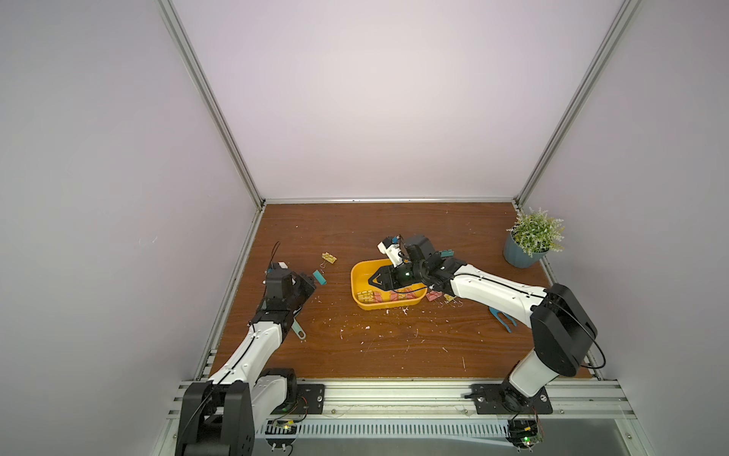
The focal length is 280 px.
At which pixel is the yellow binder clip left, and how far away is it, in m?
(327, 258), 1.026 m
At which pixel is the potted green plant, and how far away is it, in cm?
(534, 233), 90.2 cm
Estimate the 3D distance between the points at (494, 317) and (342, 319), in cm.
48.7
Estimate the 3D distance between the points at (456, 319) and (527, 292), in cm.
43.9
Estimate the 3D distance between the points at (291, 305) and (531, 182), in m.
1.062
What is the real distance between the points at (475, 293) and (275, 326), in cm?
43.2
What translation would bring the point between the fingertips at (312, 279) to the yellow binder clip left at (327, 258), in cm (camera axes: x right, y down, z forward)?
2.7, -5.2, 13.2
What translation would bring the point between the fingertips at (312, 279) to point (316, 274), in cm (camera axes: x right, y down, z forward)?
0.7, -1.2, 2.3
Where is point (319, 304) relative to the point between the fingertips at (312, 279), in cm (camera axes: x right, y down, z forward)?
1.6, 9.5, 3.9
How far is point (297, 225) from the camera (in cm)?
116.0
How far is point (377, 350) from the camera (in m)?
0.833
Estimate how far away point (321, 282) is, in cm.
90.6
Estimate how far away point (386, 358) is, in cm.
81.9
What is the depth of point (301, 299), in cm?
76.0
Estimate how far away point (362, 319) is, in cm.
89.2
